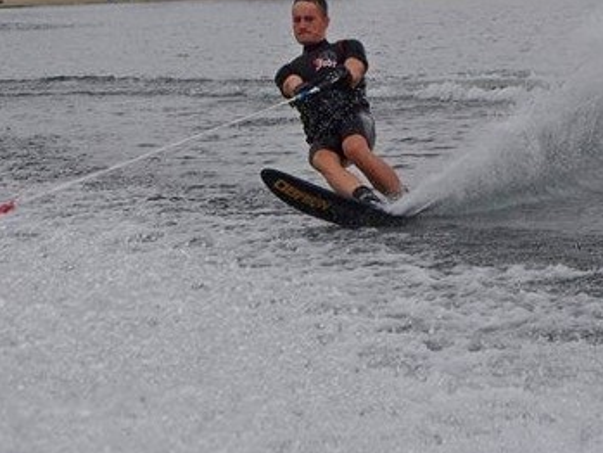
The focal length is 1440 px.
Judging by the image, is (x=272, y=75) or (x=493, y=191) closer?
(x=493, y=191)

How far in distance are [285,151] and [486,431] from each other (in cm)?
716

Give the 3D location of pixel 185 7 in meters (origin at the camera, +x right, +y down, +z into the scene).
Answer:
(-4.75, -8.96, 58.64)

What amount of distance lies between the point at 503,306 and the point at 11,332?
5.63 ft

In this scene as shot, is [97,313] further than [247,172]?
No

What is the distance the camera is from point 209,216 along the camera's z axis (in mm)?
7695

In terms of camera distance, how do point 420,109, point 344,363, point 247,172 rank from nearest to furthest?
point 344,363
point 247,172
point 420,109

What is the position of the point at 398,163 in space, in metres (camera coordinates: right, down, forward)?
(0.66, -0.43, 9.84)

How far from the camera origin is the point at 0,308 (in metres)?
5.38

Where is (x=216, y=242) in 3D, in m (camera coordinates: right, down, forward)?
(-0.40, 0.08, 6.85)

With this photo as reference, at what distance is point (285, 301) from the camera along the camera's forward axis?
5403mm

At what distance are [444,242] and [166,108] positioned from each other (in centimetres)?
881

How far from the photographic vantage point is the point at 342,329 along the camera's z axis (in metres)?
4.86

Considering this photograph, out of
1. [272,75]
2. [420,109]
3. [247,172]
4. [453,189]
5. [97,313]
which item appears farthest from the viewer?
[272,75]

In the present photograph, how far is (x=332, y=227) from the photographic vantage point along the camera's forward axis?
7.25 metres

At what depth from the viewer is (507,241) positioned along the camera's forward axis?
21.8 ft

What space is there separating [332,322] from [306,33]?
3702 mm

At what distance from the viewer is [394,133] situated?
38.2ft

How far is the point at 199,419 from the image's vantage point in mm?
3865

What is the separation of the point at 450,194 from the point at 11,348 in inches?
143

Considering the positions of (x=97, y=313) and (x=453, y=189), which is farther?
(x=453, y=189)

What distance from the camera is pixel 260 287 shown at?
5.70 m

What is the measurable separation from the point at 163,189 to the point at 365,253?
2638 mm
